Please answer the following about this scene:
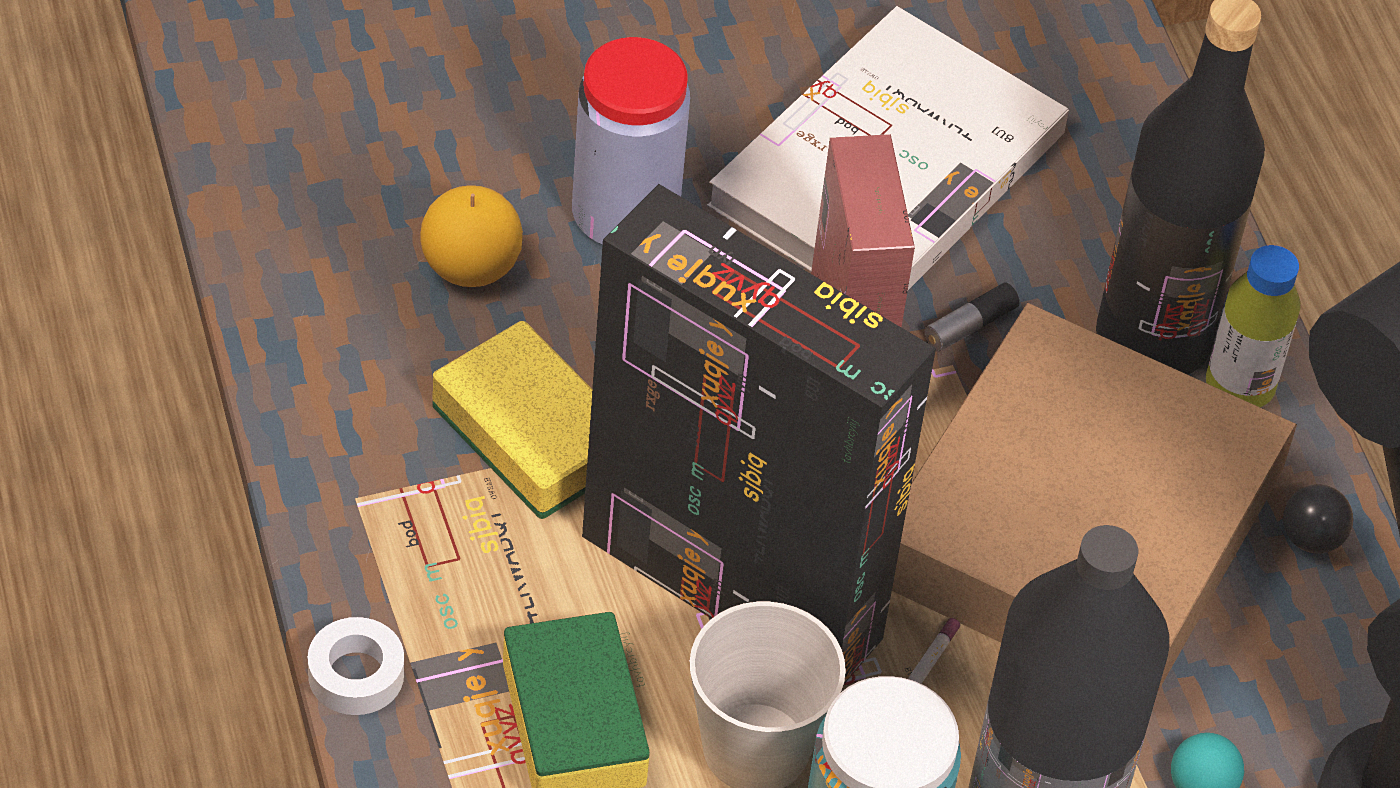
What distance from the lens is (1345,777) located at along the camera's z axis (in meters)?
2.251

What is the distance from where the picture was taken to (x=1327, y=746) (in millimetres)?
2306

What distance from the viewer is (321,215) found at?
250.7 cm

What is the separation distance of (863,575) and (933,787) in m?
0.154

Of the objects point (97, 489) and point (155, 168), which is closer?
point (97, 489)

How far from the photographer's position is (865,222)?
2309mm

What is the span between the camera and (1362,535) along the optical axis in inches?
94.62

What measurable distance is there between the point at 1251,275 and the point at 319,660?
0.618 m

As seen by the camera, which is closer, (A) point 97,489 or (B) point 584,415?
(B) point 584,415

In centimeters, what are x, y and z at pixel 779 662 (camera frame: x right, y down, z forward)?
(4.7, 15.8, 226.5)

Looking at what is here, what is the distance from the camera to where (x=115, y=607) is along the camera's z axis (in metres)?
3.085

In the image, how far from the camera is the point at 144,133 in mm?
3393

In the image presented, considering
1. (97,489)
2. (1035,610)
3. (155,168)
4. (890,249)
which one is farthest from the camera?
(155,168)

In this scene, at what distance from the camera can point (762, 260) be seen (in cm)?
213.6

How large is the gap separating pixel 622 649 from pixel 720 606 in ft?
0.252

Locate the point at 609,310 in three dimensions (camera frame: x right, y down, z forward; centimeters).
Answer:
(-5.1, -4.7, 218.1)

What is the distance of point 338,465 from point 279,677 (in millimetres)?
702

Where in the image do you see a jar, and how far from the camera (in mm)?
[628, 131], 2411 mm
